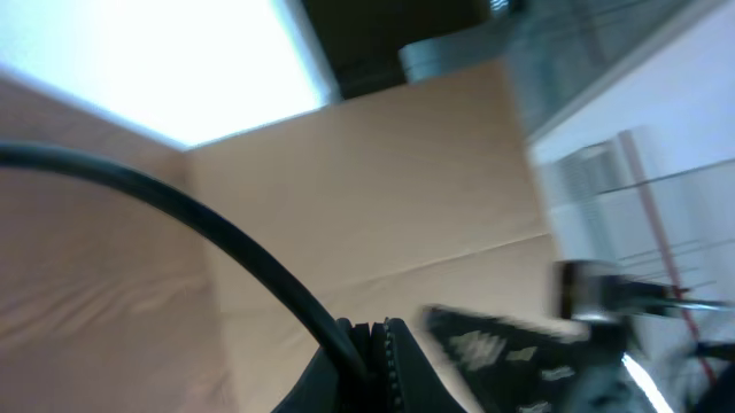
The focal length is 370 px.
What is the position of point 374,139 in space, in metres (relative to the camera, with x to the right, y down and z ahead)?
(0.011, -0.152, 0.843)

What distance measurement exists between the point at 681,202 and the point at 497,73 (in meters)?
2.909

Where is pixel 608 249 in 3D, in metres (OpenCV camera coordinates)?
(1.941, 0.349, 3.019)

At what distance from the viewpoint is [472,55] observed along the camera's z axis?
0.856 m

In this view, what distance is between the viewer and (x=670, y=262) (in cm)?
286.0

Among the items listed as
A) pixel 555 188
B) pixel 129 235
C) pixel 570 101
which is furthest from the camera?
pixel 555 188

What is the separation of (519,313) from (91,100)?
2.963 feet

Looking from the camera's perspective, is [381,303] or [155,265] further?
[381,303]

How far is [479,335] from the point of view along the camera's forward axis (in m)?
0.212

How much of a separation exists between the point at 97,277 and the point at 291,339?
0.417 meters

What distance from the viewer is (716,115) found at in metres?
2.040

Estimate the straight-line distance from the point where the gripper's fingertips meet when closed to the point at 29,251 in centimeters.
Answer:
55.7

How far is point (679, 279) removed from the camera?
2.848 m

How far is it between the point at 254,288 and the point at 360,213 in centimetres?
29.6

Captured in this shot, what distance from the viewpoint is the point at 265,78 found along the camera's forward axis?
0.696m

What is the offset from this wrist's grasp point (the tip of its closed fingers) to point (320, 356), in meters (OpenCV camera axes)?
(-0.009, -0.005, -0.023)

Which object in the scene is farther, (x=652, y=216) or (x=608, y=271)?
(x=652, y=216)

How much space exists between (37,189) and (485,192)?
2.500ft

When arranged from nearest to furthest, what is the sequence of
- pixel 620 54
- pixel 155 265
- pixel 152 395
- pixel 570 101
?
pixel 152 395
pixel 155 265
pixel 620 54
pixel 570 101

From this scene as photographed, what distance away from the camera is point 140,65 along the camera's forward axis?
564 millimetres

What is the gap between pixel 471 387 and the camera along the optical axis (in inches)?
7.78

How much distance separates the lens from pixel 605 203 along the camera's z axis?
300.6 cm

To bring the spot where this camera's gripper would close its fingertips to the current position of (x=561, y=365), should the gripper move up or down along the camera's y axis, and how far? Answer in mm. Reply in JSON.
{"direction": "down", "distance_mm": 49}

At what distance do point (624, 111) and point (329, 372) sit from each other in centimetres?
213.1

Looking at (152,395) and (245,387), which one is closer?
(152,395)

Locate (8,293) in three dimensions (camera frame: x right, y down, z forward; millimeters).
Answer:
(-414, 99, 424)

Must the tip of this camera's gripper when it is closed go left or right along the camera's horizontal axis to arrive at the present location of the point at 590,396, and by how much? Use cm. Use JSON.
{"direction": "right", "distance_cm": 11.2}
